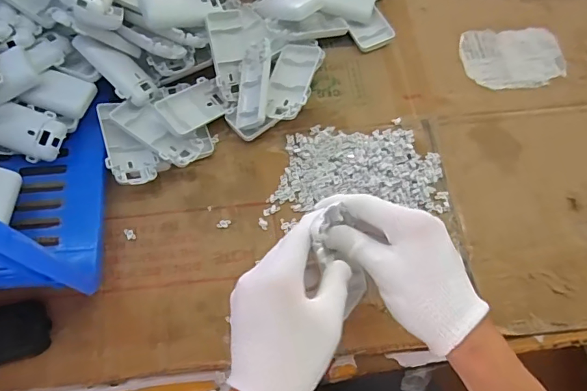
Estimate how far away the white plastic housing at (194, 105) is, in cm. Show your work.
Endpoints: (164, 120), (220, 91)
True span ≈ 6.8 cm
Span in pixels = √((220 - 164)² + (120 - 91)²) = 63 px
Focal length ≈ 450 px
Distance = focal length · true span / span in pixels = 450 · 6.8 / 63 = 48.6 cm
